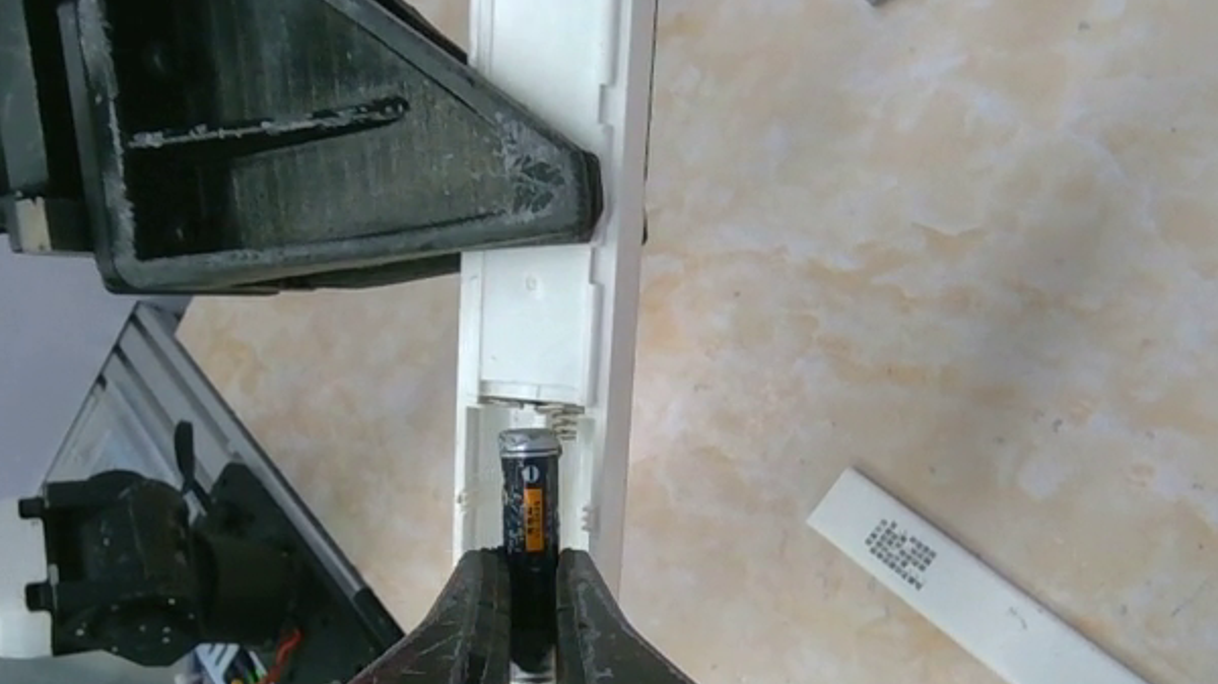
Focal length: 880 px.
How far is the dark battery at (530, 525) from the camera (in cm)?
14.4
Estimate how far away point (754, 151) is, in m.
0.406
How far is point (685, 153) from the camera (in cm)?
42.7
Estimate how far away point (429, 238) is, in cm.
14.6
